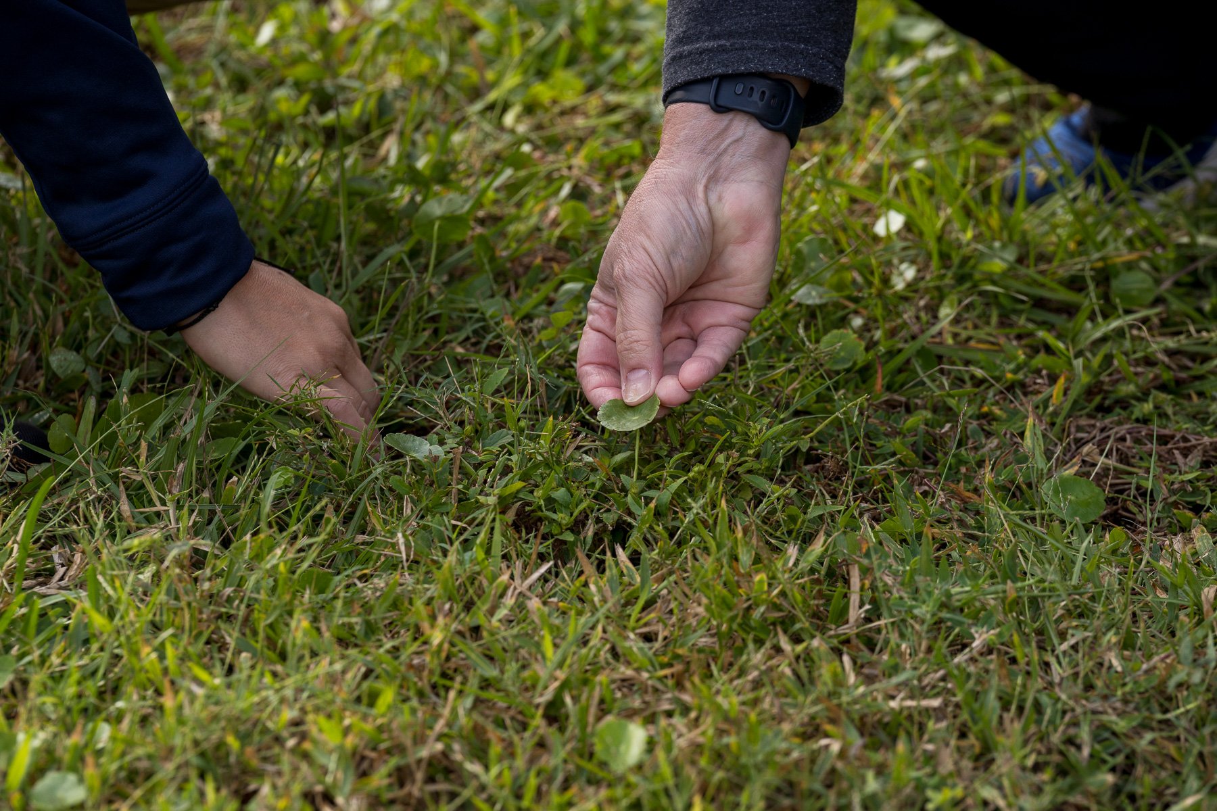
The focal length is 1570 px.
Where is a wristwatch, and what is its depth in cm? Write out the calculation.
Pixel: (748, 100)
Edge pixels: (673, 88), (802, 111)
Size in the image = sqrt((802 - 673)**2 + (111 - 88)**2) = 131 px
True size ~ 6.7 cm
Distance = focal length * true size / size in the image = 1570 * 6.7 / 131 = 80.3 cm
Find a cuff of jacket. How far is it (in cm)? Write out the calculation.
Pixel: (172, 255)
Edge pixels: (106, 290), (235, 219)
Size in the image = sqrt((235 - 106)**2 + (290 - 219)**2) = 147 px
True size ~ 7.2 cm
Distance = focal length * true size / size in the image = 1570 * 7.2 / 147 = 76.9 cm
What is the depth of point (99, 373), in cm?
84.0
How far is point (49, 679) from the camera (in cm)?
67.1
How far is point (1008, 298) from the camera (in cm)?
93.6
